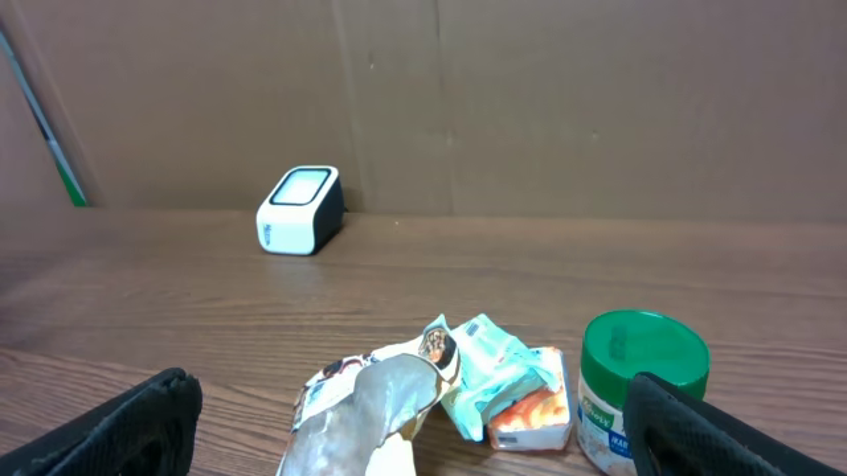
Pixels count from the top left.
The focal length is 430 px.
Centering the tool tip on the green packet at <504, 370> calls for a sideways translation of 2 in right.
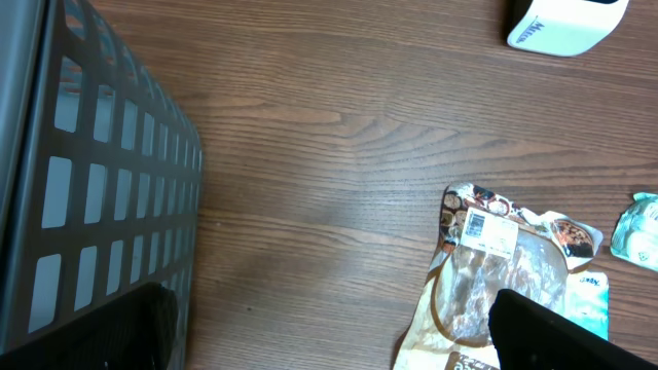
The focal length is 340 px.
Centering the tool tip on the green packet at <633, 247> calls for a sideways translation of 12 in right.
